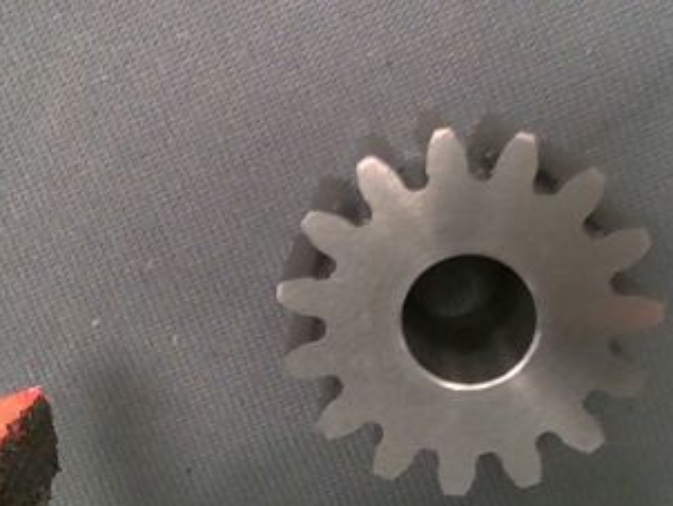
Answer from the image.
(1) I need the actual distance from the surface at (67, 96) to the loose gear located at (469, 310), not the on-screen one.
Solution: 5.9 centimetres
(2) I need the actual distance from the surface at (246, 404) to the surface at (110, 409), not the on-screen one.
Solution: 2.0 centimetres
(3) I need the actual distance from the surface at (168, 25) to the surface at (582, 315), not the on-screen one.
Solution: 6.3 centimetres
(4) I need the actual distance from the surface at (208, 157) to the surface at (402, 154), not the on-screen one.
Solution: 2.6 centimetres
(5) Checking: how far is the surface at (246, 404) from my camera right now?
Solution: 12.3 centimetres
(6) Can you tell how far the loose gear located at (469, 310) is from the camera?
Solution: 10.3 centimetres
